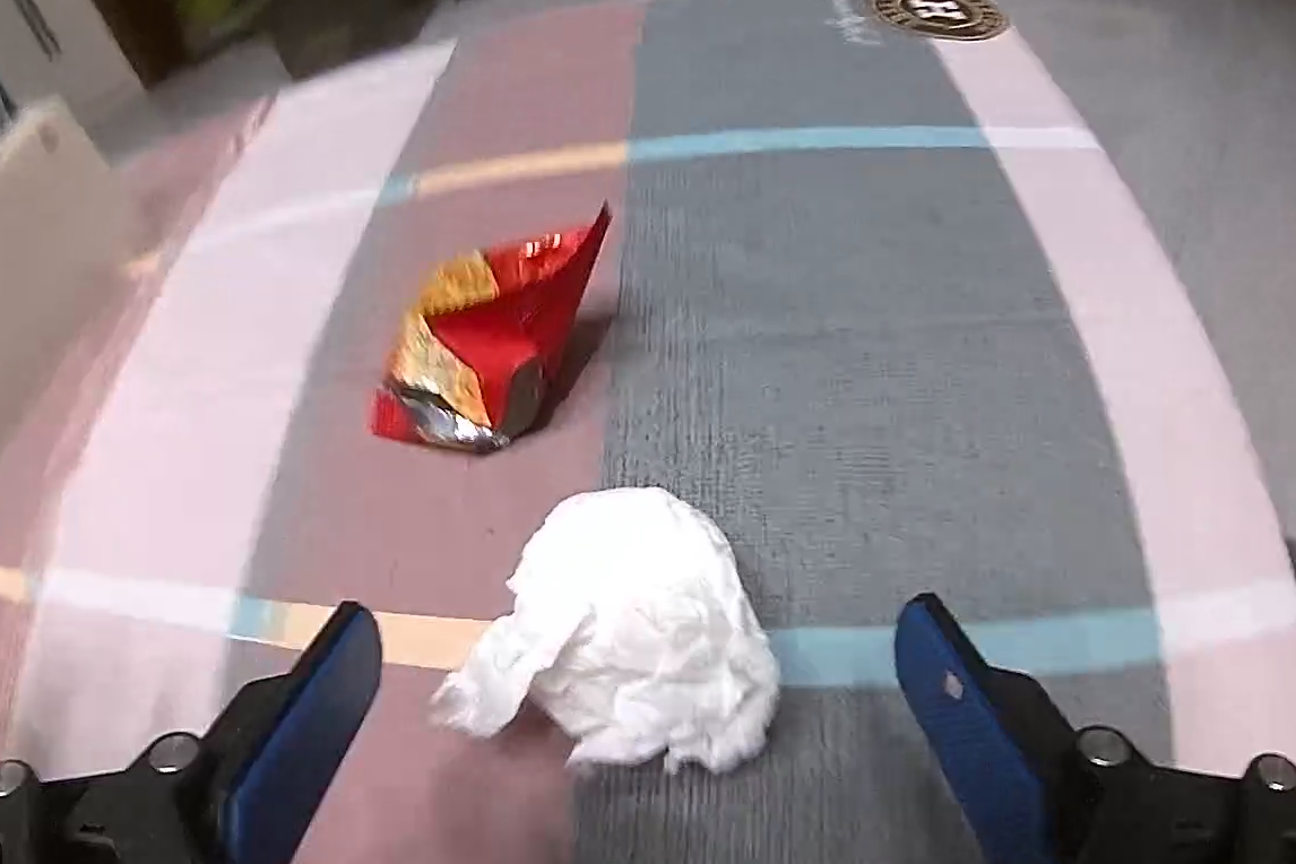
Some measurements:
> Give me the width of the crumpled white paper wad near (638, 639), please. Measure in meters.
0.063 meters
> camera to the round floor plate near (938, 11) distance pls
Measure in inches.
12.6 inches
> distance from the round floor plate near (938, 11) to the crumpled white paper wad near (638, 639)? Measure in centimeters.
36.7 centimeters
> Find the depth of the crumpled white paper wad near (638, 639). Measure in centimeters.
14.5 centimeters
